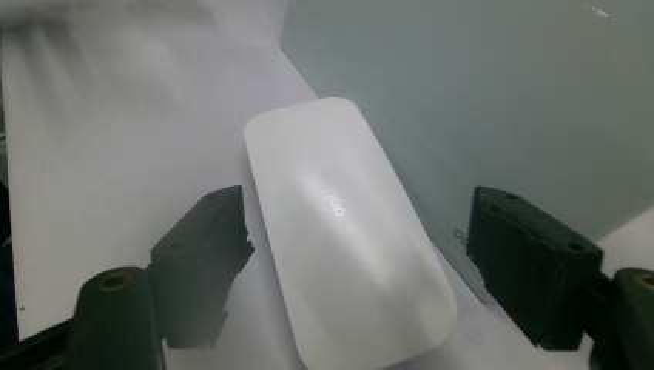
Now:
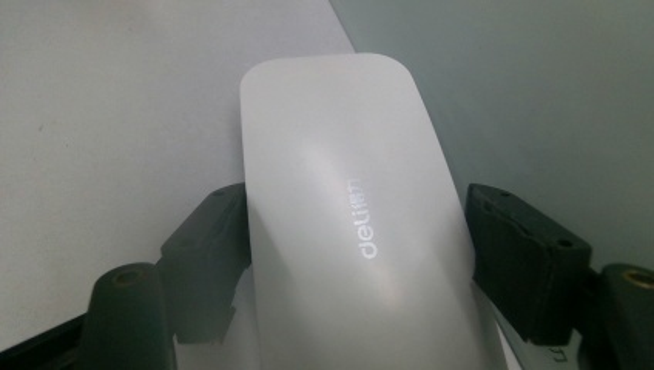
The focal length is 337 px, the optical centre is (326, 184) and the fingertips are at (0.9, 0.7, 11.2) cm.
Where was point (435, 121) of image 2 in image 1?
[384, 143]
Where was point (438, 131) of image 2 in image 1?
[387, 152]
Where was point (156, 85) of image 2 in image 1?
[184, 144]
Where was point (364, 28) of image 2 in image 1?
[323, 81]
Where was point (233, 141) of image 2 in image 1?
[244, 172]
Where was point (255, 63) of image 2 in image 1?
[252, 116]
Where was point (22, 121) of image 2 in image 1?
[96, 182]
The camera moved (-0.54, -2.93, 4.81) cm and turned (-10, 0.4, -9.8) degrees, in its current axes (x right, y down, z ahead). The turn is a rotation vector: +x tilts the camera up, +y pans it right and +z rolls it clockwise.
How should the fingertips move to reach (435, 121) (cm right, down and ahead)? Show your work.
Match in image 1: (384, 143)
Lens distortion: small
Corrected for the turn = (384, 143) rotated by (10, -0.4, 9.8) degrees = (395, 93)
Shift in x = 395 - 435 = -40 px
Pixels from centre = 395 - 326 = 69 px
Depth = (focal length × move right - pixels from centre × move ahead) / shift = (337 × (-0.54) - 69 × 4.81) / (-40) = (-181.98 - 331.89) / (-40) = -513.87 / (-40) = 12.8 cm
Right of the camera = (x - centre x) × depth / focal length = (435 - 326) × 12.8 / 337 = 4.1 cm
Down from the camera = (y - centre y) × depth / focal length = (121 - 184) × 12.8 / 337 = -2.4 cm
From the fingertips = (right, down, depth) - fingertips = (4.1, -2.4, 12.8) - (0.9, 0.7, 11.2) = (3.2, -3.1, 1.6) cm
If I closed now, would that point be between the fingertips? no
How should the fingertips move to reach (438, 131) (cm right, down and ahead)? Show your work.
Match in image 1: (387, 152)
Lens distortion: small
Corrected for the turn = (387, 152) rotated by (10, -0.4, 9.8) degrees = (396, 103)
Shift in x = 396 - 438 = -42 px
Pixels from centre = 396 - 326 = 70 px
Depth = (focal length × move right - pixels from centre × move ahead) / shift = (337 × (-0.54) - 70 × 4.81) / (-42) = (-181.98 - 336.7) / (-42) = -518.68 / (-42) = 12.3 cm
Right of the camera = (x - centre x) × depth / focal length = (438 - 326) × 12.3 / 337 = 4.1 cm
Down from the camera = (y - centre y) × depth / focal length = (131 - 184) × 12.3 / 337 = -1.9 cm
From the fingertips = (right, down, depth) - fingertips = (4.1, -1.9, 12.3) - (0.9, 0.7, 11.2) = (3.2, -2.6, 1.1) cm
If I closed now, would that point be between the fingertips? no
